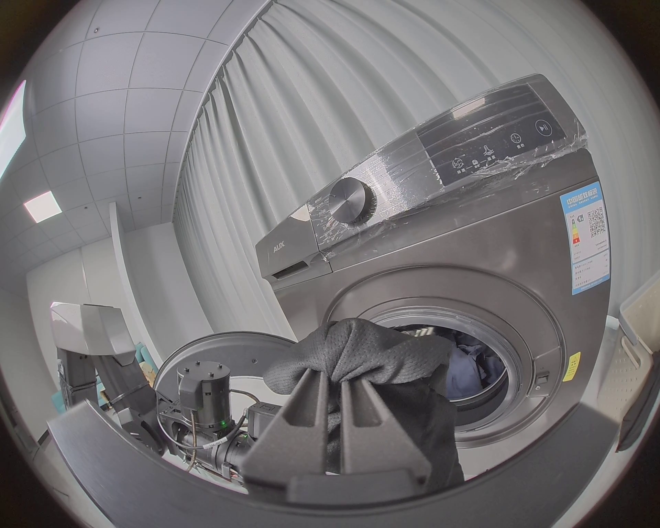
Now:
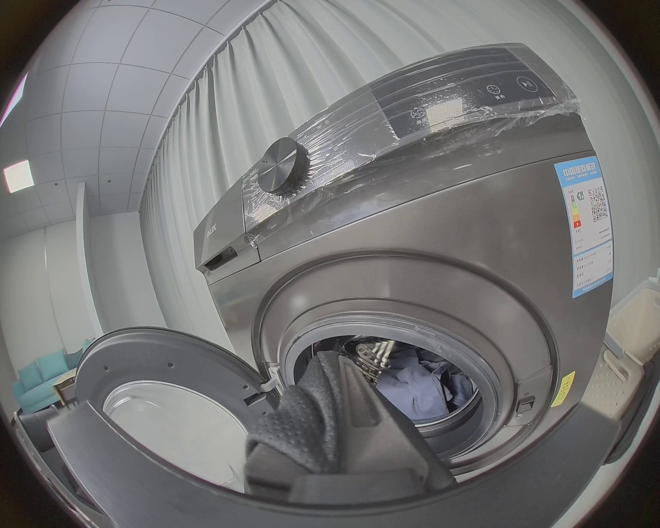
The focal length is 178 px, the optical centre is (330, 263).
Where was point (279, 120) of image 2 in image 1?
[303, 123]
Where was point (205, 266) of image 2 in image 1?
[273, 275]
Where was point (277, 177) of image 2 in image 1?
[351, 211]
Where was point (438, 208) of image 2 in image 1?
[471, 235]
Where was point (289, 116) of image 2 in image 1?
[314, 120]
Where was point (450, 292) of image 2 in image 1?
[480, 291]
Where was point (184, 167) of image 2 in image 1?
[214, 177]
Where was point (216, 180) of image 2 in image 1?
[249, 187]
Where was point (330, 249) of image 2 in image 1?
[393, 263]
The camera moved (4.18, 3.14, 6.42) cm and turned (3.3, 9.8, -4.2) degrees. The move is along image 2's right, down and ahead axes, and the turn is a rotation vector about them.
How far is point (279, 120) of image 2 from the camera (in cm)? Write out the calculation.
Same point in image 1: (303, 123)
Lens distortion: too large to triangulate
Depth by eye ≈ 73.9 cm
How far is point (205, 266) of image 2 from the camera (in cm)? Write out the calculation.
Same point in image 1: (273, 275)
Lens distortion: too large to triangulate
Depth by eye ≈ 30.0 cm
